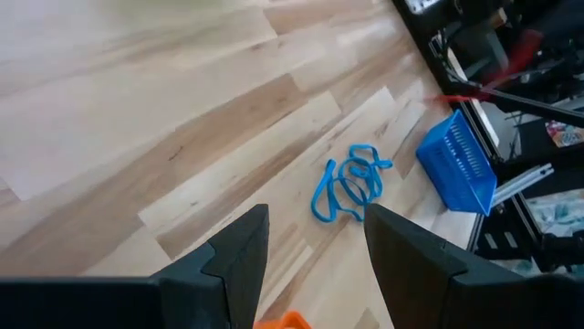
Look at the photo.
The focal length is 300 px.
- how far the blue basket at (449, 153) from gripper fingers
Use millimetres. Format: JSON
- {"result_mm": 415}
